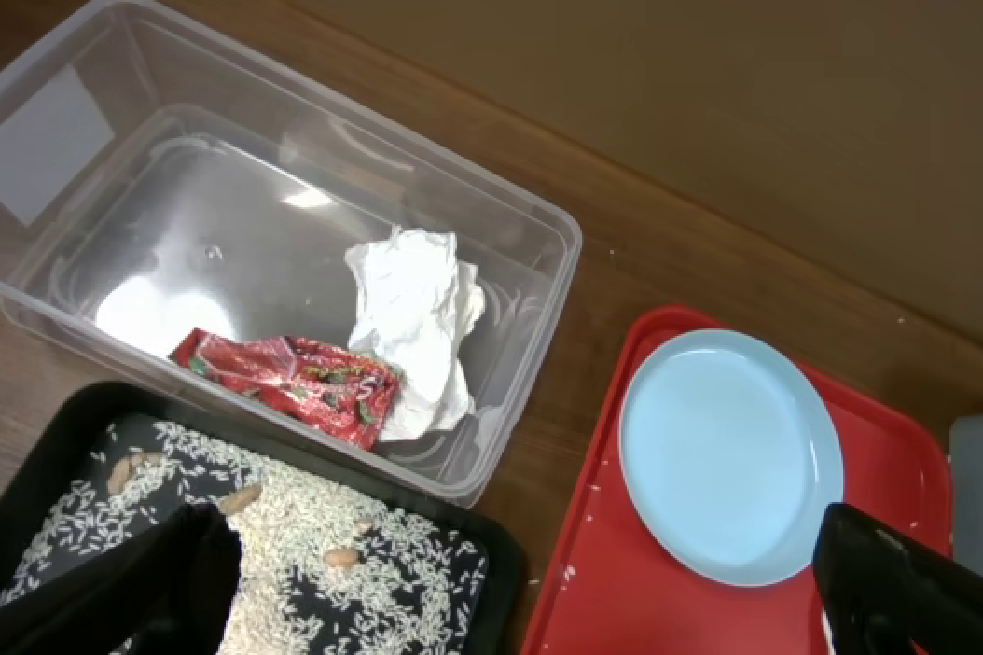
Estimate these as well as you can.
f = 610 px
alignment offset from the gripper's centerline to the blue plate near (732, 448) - 0.157 m right, then 0.219 m down
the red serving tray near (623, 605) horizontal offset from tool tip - 0.066 m right
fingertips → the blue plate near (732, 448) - 0.405 m
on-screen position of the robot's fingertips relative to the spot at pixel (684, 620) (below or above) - above
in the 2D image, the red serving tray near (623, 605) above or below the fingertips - below
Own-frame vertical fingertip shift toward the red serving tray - down
